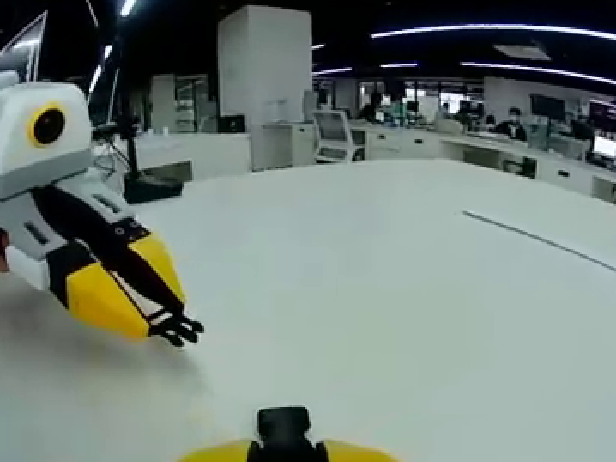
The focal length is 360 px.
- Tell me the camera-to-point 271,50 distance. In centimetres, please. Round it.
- Around 467 cm.
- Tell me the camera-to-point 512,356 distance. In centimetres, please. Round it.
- Around 17 cm.
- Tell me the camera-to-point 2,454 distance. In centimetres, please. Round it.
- Around 9 cm.
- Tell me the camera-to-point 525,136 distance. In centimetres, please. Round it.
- Around 488 cm.
